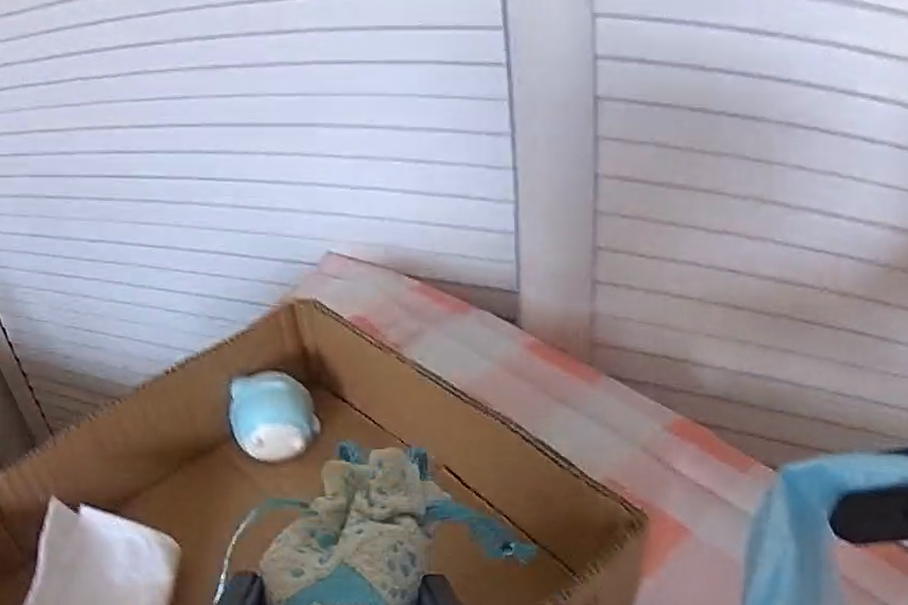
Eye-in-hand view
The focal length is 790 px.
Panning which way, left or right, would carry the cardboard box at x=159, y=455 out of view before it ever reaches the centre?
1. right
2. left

1

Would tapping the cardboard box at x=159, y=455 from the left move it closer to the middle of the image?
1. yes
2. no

1

